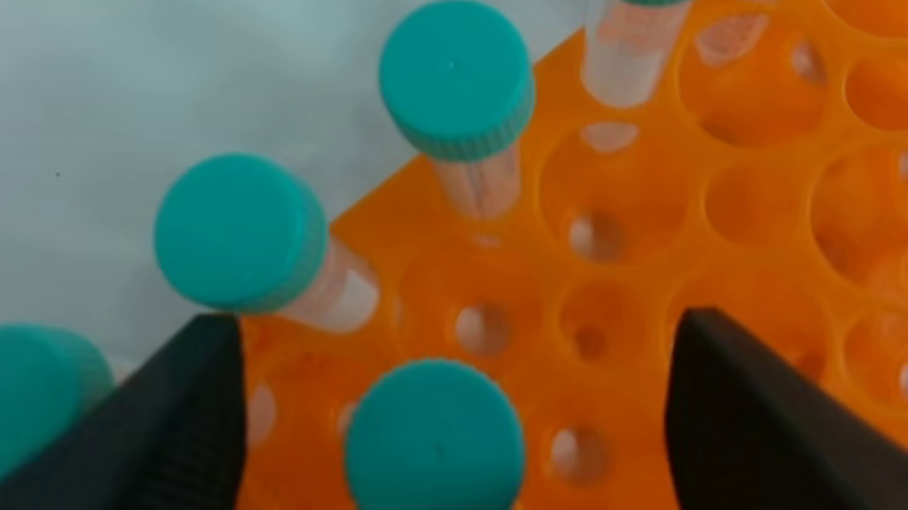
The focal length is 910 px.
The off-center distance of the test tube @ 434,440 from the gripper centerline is 0.4 cm left.
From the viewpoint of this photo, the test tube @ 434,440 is 10.3 cm away.
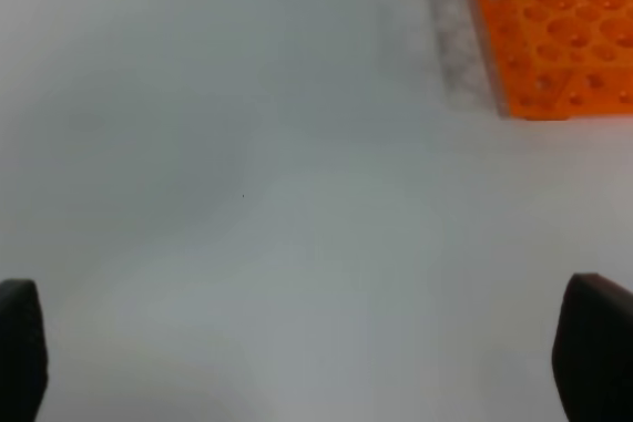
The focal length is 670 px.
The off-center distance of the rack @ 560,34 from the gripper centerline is 16.3 cm right.
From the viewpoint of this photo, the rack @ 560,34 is 40.5 cm away.
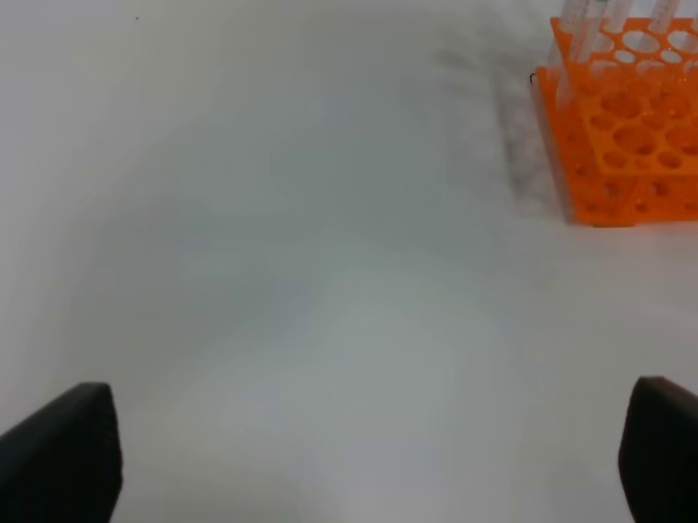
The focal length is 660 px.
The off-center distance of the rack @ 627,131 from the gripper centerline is 16.4 cm right.
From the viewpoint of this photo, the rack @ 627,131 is 40.5 cm away.
